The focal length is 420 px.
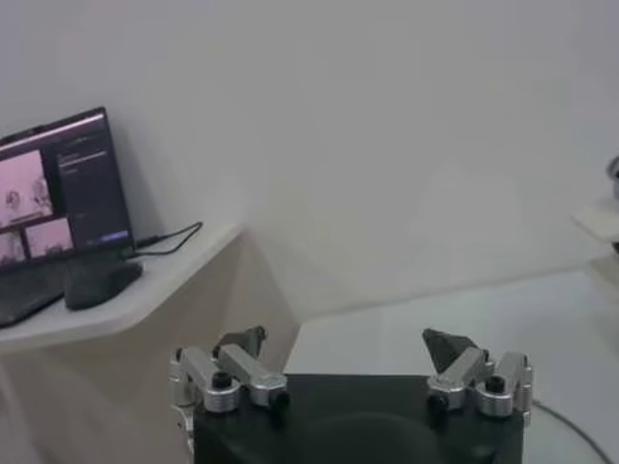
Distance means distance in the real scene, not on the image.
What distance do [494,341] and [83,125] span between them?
74.0 centimetres

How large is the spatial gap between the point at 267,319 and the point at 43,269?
0.401 meters

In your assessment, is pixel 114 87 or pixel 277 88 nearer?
pixel 277 88

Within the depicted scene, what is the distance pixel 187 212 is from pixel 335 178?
0.280m

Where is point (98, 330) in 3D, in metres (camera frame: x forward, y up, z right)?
(0.436, -0.102, -0.216)

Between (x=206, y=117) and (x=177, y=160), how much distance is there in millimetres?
94

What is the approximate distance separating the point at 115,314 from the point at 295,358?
304 millimetres

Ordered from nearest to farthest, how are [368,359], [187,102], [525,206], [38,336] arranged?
[38,336]
[368,359]
[525,206]
[187,102]

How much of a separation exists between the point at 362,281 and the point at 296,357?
17.7cm

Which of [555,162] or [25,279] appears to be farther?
[25,279]

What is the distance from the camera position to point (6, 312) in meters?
0.531

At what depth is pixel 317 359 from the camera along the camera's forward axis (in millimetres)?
635

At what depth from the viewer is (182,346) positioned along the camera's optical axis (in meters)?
0.854

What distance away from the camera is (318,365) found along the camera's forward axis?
0.623 meters

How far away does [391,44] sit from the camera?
623 mm

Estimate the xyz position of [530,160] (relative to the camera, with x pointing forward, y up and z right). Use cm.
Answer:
(63.1, 11.2, 34.6)

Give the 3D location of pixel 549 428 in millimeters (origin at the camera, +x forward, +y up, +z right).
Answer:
(387, -191, 233)

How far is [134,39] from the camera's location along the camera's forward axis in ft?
2.278

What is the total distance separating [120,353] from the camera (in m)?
0.888

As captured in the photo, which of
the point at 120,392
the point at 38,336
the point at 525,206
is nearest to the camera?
the point at 38,336

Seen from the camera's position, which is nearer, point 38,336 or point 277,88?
point 38,336

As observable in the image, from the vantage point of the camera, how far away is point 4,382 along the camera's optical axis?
3.173ft

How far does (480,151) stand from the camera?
2.105ft
